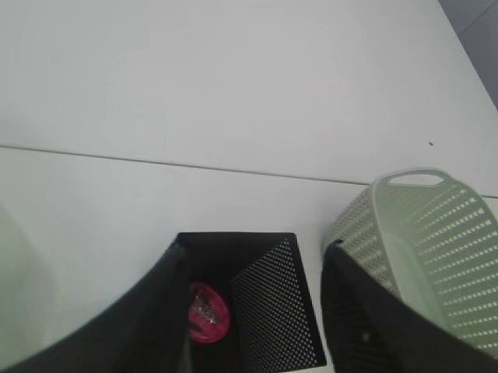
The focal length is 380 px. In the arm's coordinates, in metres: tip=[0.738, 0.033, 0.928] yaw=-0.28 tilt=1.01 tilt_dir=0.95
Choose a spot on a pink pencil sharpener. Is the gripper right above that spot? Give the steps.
Pink pencil sharpener: pixel (208, 313)
Going straight down, the gripper lands at: (125, 345)
Gap right in the picture ≈ 0.049 m
Gap up in the picture ≈ 0.021 m
Picture right, in the arm's axes = (cos(yaw), sin(yaw)) = (cos(-0.28), sin(-0.28)) = (0.961, -0.276)
Picture up, in the arm's axes = (-sin(yaw), cos(yaw)) = (0.276, 0.961)
Move = gap right * picture right + gap up * picture up = 0.049 * (0.961, -0.276) + 0.021 * (0.276, 0.961) = (0.053, 0.007) m
Target = tip + move = (0.738, 0.033) + (0.053, 0.007) = (0.791, 0.040) m
Distance to move = sqrt(0.053^2 + 0.007^2) = 0.053 m
Lined up (within 0.02 m)? 0.053 >= 0.02, so no
